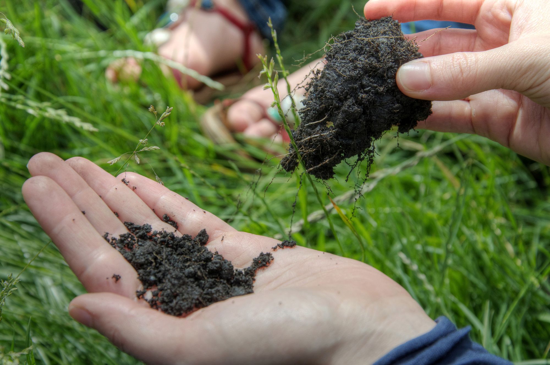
Q1. What would you say the width of the loose soil crumb at (182, 269) is?
A1. To fit around the loose soil crumb at (182, 269), the fingers should spread 4.2cm.

